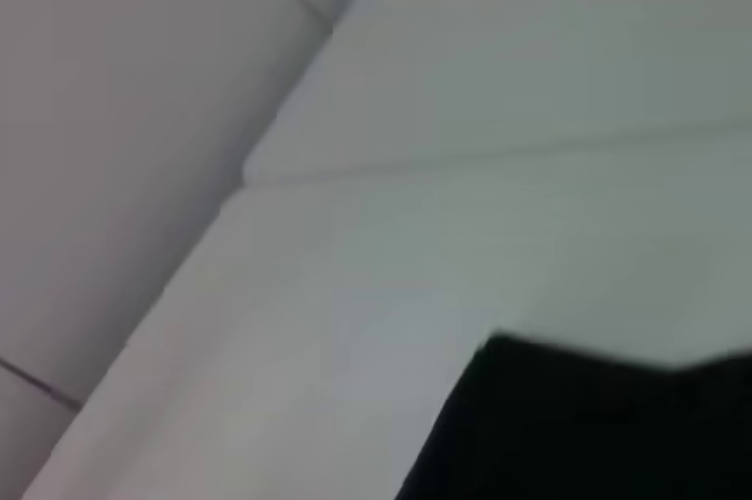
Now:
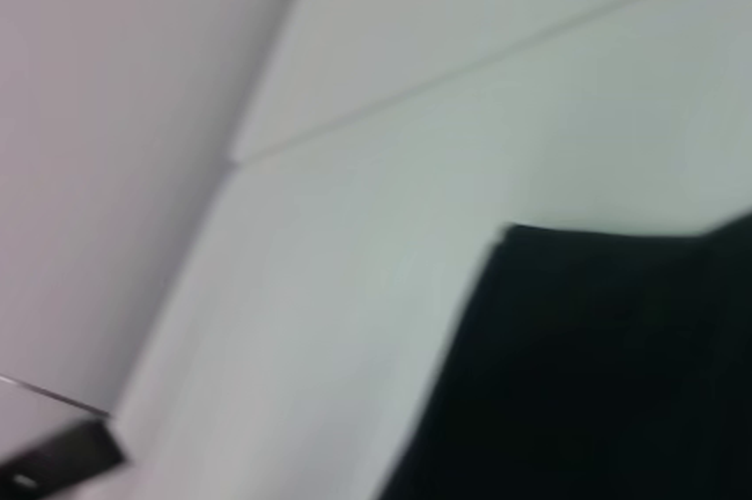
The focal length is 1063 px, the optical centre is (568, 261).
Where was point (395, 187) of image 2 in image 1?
[403, 254]
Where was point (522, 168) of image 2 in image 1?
[535, 271]
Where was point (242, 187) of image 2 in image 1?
[245, 209]
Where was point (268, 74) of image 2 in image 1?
[290, 102]
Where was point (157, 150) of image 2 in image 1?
[166, 154]
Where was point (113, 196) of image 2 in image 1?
[114, 191]
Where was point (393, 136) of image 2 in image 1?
[410, 202]
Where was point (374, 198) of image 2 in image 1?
[380, 259]
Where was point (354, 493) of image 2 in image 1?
out of view
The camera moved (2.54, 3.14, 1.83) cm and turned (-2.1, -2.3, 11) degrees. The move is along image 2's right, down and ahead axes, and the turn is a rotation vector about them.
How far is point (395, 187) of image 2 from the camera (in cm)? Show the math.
In image 1: (403, 254)
Lens distortion: small
Corrected for the turn = (403, 254) rotated by (2.1, 2.3, -11) degrees = (444, 243)
Disparity in y = 243 - 187 = 56 px
Pixels from centre = 243 - 261 = -18 px
Depth = (focal length · move down - pixels from centre · move ahead) / disparity = (1063 · 3.14 - (-18) · 1.83) / 56 = (3337.82 - (-32.94)) / 56 = 3370.76 / 56 = 60.2 cm
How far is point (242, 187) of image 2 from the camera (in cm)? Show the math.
In image 1: (245, 209)
Lens distortion: small
Corrected for the turn = (245, 209) rotated by (2.1, 2.3, -11) degrees = (283, 229)
Disparity in y = 229 - 187 = 42 px
Pixels from centre = 229 - 261 = -32 px
Depth = (focal length · move down - pixels from centre · move ahead) / disparity = (1063 · 3.14 - (-32) · 1.83) / 42 = (3337.82 - (-58.56)) / 42 = 3396.38 / 42 = 80.9 cm
